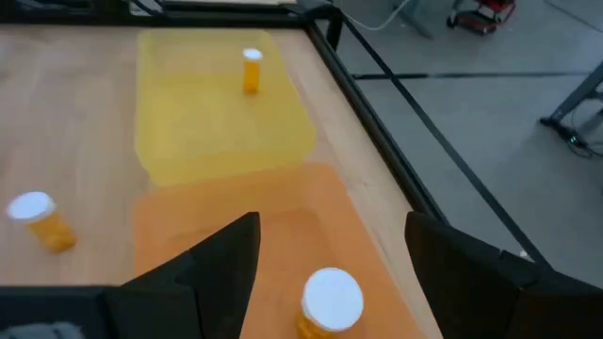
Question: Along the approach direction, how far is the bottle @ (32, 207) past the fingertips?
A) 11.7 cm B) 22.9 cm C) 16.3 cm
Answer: A)

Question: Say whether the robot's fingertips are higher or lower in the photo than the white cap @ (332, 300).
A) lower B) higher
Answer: B)

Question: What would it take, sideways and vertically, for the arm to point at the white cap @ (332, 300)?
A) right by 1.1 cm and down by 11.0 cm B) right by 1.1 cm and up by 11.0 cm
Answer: A)

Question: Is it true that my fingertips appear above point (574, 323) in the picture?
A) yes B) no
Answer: A)

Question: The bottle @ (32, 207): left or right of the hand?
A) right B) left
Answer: B)

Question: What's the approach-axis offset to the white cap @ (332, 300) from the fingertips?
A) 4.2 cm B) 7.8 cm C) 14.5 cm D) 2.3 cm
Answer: B)

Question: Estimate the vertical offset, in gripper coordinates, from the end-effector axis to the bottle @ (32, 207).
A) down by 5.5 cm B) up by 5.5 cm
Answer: A)

